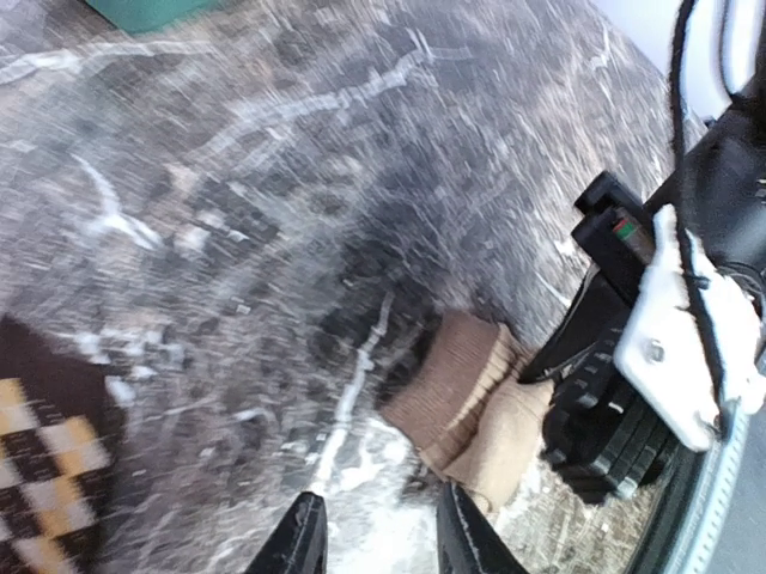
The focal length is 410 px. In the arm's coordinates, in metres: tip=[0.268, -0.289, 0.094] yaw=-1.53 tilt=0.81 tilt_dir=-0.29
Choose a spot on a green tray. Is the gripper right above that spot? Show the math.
Green tray: at (137, 17)
Spot straight below the gripper: (318, 470)
Offset right in the image ≈ -0.128 m
Offset up in the image ≈ 0.233 m
Image right, in the arm's axes = (cos(yaw), sin(yaw)) = (cos(-1.53), sin(-1.53)) = (0.041, -0.999)
Image up, in the arm's axes = (-sin(yaw), cos(yaw)) = (0.999, 0.041)
Move = offset right × image right + offset up × image up = -0.128 × (0.041, -0.999) + 0.233 × (0.999, 0.041) = (0.228, 0.137) m
New position = tip + move = (0.268, -0.289) + (0.228, 0.137) = (0.496, -0.152) m
Distance to move = √(0.228² + 0.137²) = 0.266 m
Lined up (within 0.02 m)? 0.266 ≥ 0.02, so no
